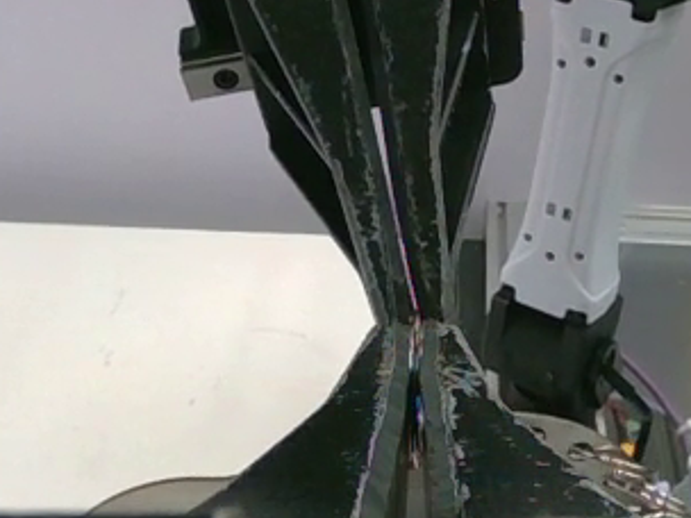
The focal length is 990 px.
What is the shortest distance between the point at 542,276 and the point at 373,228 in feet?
1.493

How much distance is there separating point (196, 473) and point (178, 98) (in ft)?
1.199

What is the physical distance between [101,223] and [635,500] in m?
0.593

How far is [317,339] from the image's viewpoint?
2.663 ft

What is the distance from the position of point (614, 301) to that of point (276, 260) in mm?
362

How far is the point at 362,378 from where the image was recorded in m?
0.118

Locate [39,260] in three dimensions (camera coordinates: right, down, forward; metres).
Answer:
(-0.273, 0.000, 0.916)

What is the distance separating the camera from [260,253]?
2.990ft

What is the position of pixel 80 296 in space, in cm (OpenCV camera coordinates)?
(-22.4, 3.1, 86.8)

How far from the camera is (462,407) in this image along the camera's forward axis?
0.349 feet

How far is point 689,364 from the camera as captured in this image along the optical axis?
30.27 inches

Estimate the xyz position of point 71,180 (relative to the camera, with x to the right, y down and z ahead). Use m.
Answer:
(-0.264, -0.077, 0.982)

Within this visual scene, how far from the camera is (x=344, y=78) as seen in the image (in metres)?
0.169

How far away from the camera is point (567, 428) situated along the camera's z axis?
66.1 cm

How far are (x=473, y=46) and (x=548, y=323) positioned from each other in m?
0.436

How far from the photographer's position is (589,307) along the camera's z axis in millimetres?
604

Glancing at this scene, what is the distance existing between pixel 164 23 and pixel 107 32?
5.5 cm

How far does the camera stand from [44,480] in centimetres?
70.7
